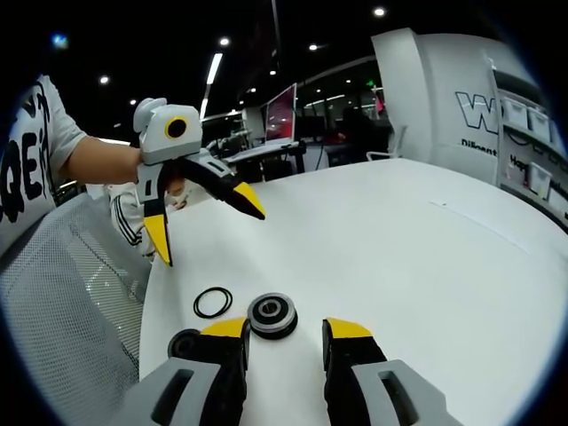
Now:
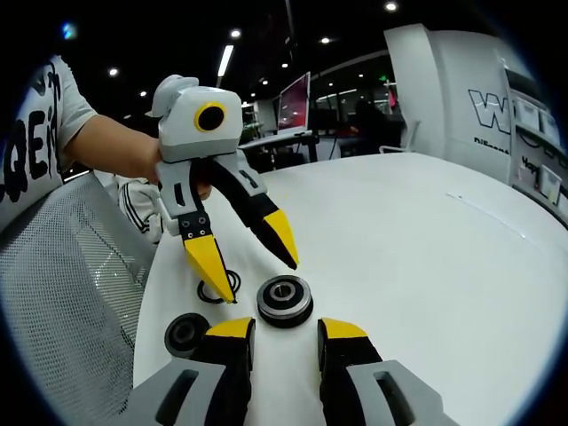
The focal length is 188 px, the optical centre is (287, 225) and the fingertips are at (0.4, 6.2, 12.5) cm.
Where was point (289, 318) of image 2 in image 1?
[276, 331]
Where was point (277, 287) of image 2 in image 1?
[264, 305]
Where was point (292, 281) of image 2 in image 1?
[278, 298]
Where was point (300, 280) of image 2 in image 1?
[285, 296]
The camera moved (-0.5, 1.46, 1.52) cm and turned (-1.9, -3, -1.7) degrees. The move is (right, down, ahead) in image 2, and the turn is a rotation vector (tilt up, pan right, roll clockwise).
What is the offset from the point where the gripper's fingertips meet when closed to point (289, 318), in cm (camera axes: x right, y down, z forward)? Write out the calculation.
Same point in image 1: (276, 331)
Lens distortion: too large to triangulate
Depth by eye ≈ 12.1 cm
Right of the camera ≈ 0.2 cm
Down from the camera ≈ 6.5 cm
From the fingertips = (right, down, depth) − fingertips = (0.2, 6.5, 12.1) − (0.4, 6.2, 12.5) = (-0.2, 0.3, -0.4) cm
Would closing now pinch that exact spot? yes
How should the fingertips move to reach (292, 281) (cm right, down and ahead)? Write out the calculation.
Same point in image 1: (278, 298)
Lens distortion: too large to triangulate
Depth by eye ≈ 14.5 cm
Right of the camera ≈ 0.4 cm
Down from the camera ≈ 4.5 cm
From the fingertips = (right, down, depth) − fingertips = (0.4, 4.5, 14.5) − (0.4, 6.2, 12.5) = (0.0, -1.7, 2.0) cm
Would closing now pinch that exact spot? no
